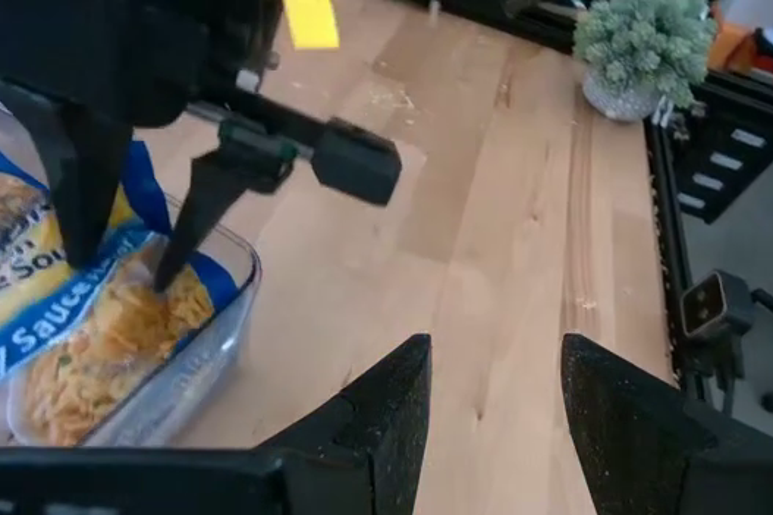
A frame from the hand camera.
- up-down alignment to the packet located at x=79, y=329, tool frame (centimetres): down: 3
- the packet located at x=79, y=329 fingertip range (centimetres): 18
